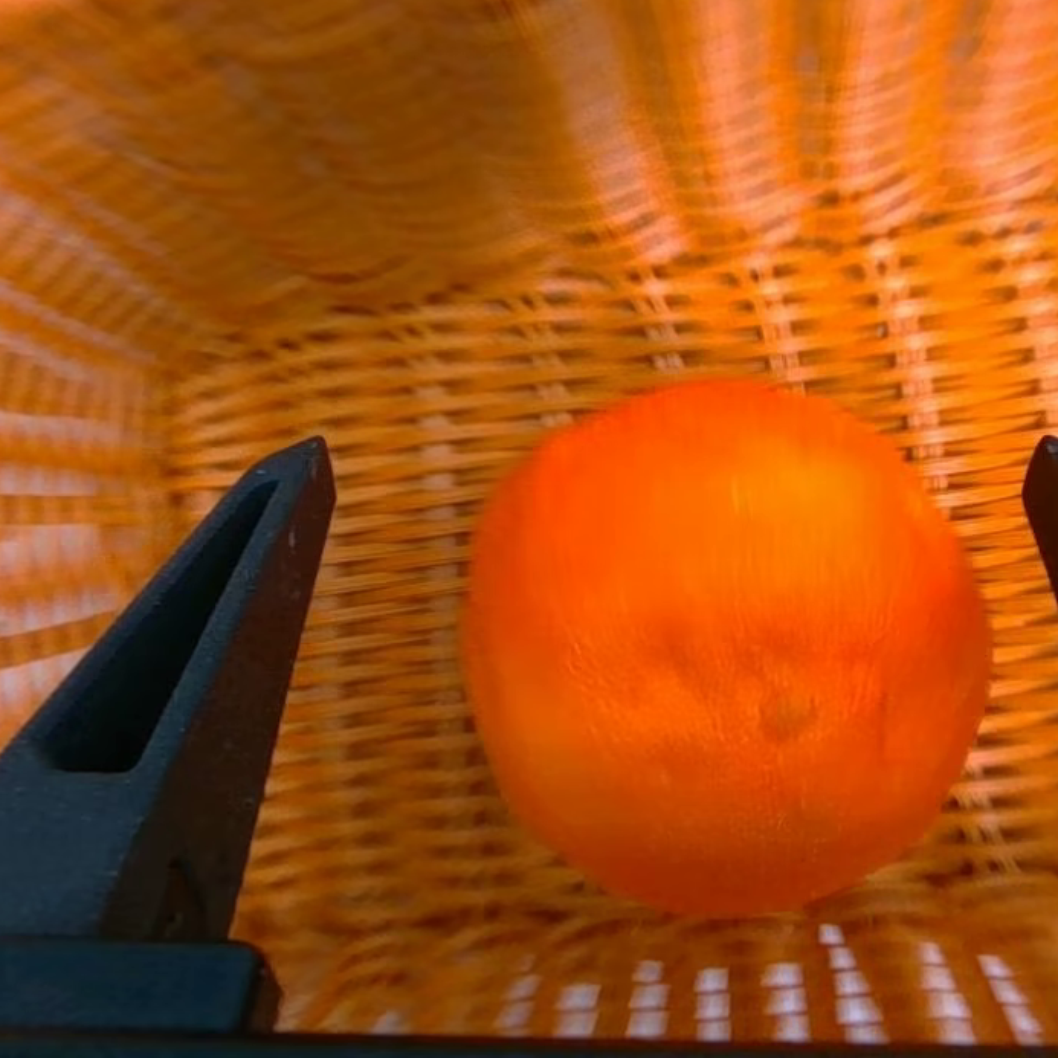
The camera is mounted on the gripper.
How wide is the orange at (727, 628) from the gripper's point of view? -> I'd estimate 2.8 in.
